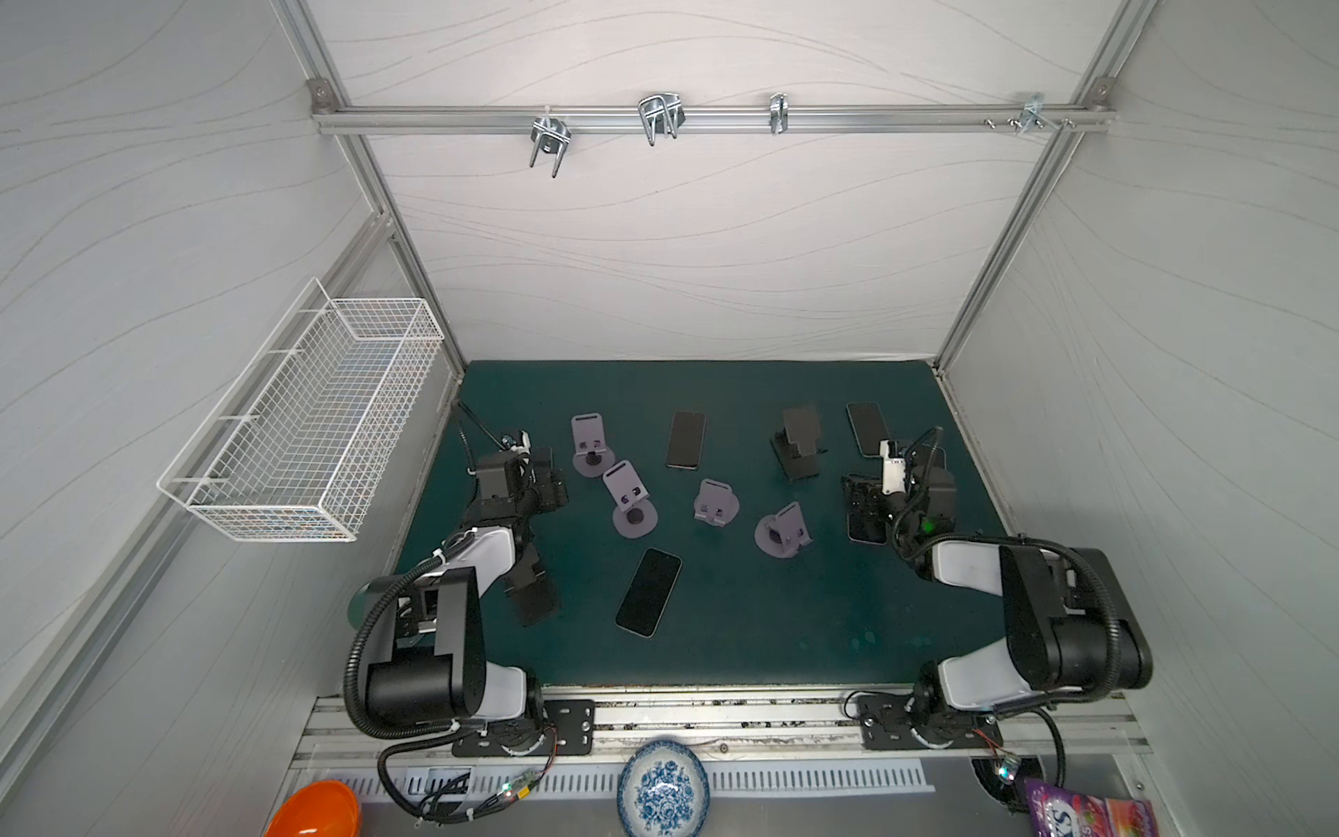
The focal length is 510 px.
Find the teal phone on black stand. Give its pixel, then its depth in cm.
(546, 483), 84.6 cm
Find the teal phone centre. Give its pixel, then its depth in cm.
(641, 612), 88.0 cm
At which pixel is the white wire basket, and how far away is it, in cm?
(298, 448), 69.2 cm
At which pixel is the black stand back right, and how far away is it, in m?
(797, 450), 0.992 m
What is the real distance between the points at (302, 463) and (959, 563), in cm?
87.6
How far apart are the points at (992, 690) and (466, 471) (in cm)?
70.4
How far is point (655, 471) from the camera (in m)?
1.070
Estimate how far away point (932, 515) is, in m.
0.741
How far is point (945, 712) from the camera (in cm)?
65.3
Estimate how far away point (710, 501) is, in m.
0.934
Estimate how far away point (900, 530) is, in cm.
76.3
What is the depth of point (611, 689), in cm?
79.9
